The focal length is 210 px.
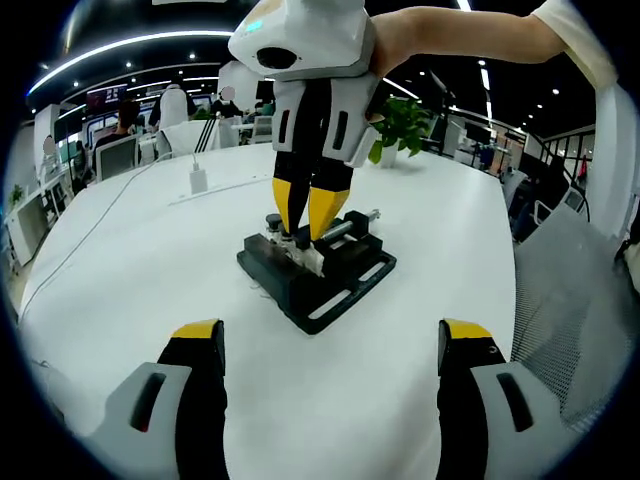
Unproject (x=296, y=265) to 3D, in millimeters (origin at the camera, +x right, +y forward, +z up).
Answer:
(-26, 176, -28)

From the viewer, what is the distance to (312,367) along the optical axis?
0.139 metres

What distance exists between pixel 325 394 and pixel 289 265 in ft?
0.358

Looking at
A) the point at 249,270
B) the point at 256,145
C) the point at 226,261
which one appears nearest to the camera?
the point at 249,270

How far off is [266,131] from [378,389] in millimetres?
3219

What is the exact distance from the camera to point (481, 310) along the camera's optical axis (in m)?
0.192

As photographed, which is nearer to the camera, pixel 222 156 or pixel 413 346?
pixel 413 346

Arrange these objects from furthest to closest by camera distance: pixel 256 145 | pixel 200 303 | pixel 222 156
pixel 256 145
pixel 222 156
pixel 200 303

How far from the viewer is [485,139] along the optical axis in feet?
11.639

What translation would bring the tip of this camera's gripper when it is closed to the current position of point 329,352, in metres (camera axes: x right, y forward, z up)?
(-0.002, 0.036, -0.039)

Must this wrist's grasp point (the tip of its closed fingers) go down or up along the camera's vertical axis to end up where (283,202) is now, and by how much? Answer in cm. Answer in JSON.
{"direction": "up", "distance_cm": 8.3}

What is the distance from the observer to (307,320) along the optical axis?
172mm

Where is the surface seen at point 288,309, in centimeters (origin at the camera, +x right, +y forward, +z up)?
(-3.4, 17.4, -6.7)

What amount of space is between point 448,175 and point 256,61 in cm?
100.8

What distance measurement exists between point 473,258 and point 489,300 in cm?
9.8

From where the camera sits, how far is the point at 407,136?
2.190ft

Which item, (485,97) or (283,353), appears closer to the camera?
(283,353)

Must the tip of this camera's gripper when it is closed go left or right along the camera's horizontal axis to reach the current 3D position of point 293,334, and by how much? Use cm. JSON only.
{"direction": "left", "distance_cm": 3.2}

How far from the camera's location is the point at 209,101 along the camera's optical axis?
4133mm

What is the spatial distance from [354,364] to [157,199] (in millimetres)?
512

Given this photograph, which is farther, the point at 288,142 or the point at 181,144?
the point at 181,144

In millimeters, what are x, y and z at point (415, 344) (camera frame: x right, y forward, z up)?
(79, 160, -101)

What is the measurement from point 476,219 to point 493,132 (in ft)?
19.599

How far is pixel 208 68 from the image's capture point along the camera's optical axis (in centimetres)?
374.3

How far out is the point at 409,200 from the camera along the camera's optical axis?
47.9 centimetres

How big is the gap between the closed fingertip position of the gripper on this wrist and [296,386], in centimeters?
6.0

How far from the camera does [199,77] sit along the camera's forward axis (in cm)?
389.0
